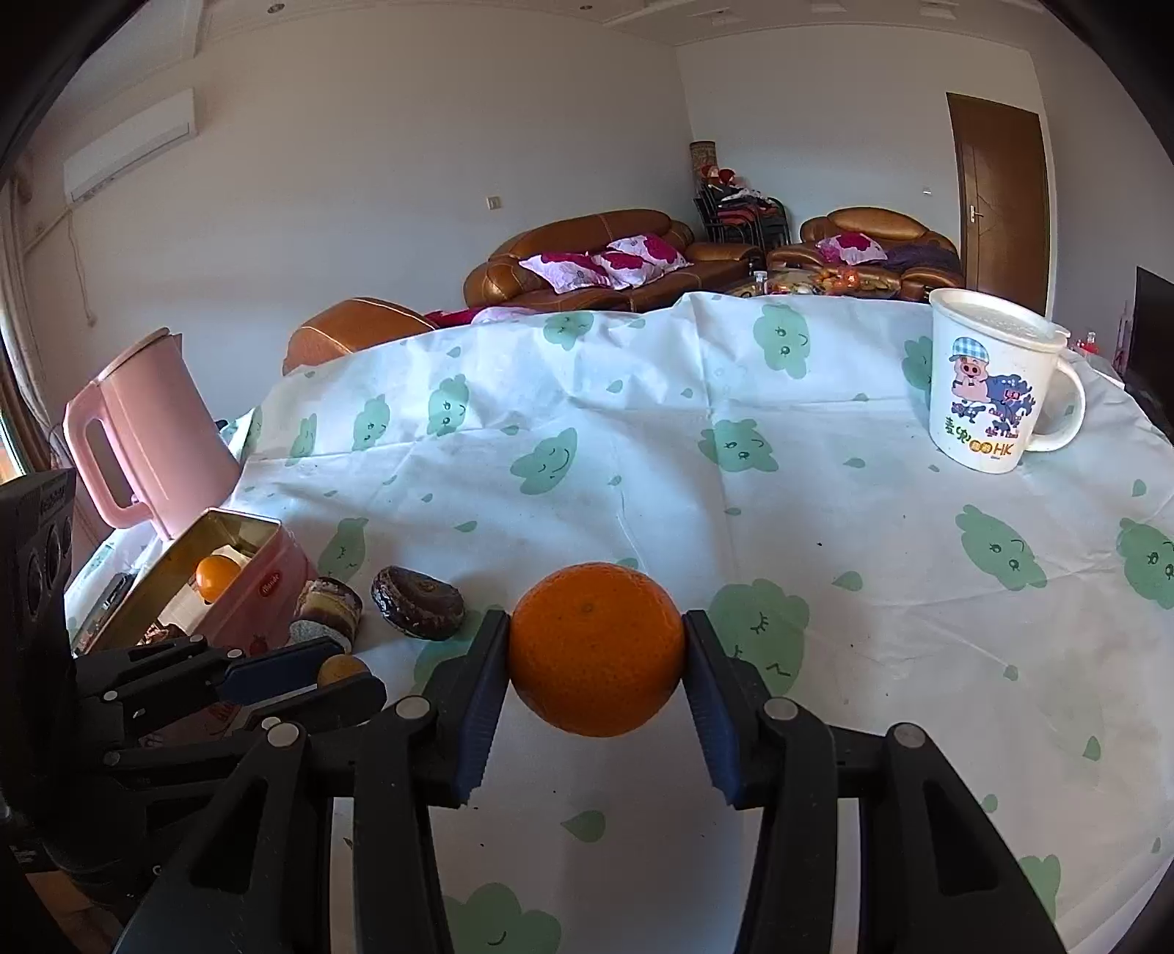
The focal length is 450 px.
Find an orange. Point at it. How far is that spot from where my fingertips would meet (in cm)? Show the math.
Where the fingertips would meet: pixel (596, 629), depth ≈ 12.9 cm
Orange: pixel (596, 634), depth ≈ 10.1 cm
Ahead = object depth - fingertip depth = 10.1 - 12.9 = -2.8 cm
Right of the fingertips ≈ 0.0 cm
Down from the fingertips ≈ -0.7 cm
Total distance = √(ahead² + right² + down²) = √((-2.8)² + 0.0² + (-0.7)²) = 2.9 cm
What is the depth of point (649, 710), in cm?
9.8
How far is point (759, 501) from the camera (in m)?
0.222
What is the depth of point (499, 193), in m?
2.387
